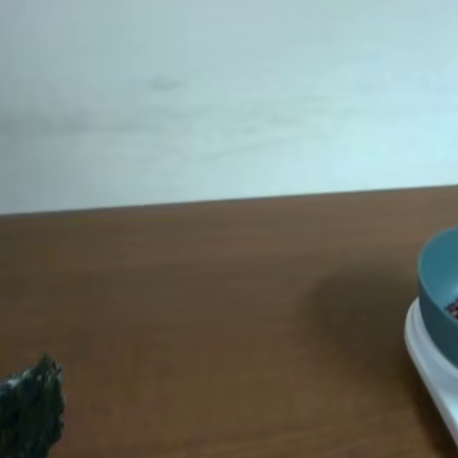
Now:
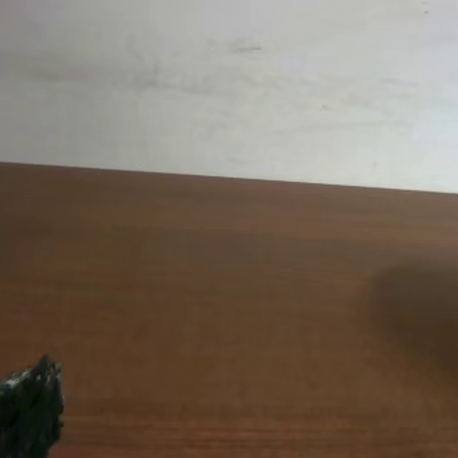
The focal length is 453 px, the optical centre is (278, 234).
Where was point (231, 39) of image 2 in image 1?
[150, 78]
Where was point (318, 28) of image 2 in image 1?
[232, 59]
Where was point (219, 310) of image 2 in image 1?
[173, 346]
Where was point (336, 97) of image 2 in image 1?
[259, 119]
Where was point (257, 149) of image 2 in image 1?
[192, 174]
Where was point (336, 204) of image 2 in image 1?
[272, 218]
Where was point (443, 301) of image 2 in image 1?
[370, 304]
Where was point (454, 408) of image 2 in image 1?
[380, 404]
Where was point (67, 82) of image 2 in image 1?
out of view
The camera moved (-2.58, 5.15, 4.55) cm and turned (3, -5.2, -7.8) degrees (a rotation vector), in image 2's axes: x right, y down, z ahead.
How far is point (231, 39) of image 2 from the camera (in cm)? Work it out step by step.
Same point in image 1: (150, 78)
Lens distortion: small
With the camera's turn undone = (150, 78) rotated by (-3, 5.2, 7.8) degrees = (215, 94)
Shift in y = 94 - 39 = 55 px
Pixels from centre = 94 - 234 = -140 px
Depth = (focal length × move down - pixels from centre × move ahead) / shift = (453 × 5.15 - (-140) × 4.55) / 55 = (2332.95 - (-637)) / 55 = 2969.95 / 55 = 54.0 cm
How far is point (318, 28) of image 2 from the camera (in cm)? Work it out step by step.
Same point in image 1: (232, 59)
Lens distortion: small
With the camera's turn undone = (232, 59) rotated by (-3, 5.2, 7.8) degrees = (296, 84)
Shift in y = 84 - 28 = 56 px
Pixels from centre = 84 - 234 = -150 px
Depth = (focal length × move down - pixels from centre × move ahead) / shift = (453 × 5.15 - (-150) × 4.55) / 56 = (2332.95 - (-682.5)) / 56 = 3015.45 / 56 = 53.8 cm
